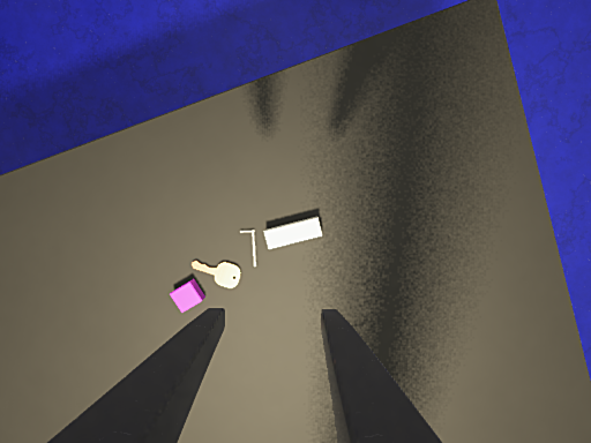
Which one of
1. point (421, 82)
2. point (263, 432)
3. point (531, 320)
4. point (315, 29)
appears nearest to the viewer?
point (421, 82)

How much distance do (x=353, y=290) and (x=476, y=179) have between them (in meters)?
0.17

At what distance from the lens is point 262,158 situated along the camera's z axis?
307mm

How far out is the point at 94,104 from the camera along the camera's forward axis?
115.5 centimetres

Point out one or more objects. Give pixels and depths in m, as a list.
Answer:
- block (292,232): 0.300 m
- hex key (253,239): 0.315 m

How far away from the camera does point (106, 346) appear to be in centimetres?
33.8

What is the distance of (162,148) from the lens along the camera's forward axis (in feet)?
1.01

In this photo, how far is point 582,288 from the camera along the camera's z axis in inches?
46.91

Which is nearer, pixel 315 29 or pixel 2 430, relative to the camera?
pixel 2 430

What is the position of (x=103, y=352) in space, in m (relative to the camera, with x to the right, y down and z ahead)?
(-0.226, 0.154, 0.339)

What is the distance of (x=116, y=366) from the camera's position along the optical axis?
340 millimetres

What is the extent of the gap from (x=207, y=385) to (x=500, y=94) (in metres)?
0.45

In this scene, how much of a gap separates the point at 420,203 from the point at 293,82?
18.4cm

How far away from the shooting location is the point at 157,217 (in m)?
0.32

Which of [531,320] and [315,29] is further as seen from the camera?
[315,29]

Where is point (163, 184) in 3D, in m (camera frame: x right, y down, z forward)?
(-0.143, -0.041, 0.313)

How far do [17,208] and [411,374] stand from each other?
481 mm

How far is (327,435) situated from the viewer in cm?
34.4
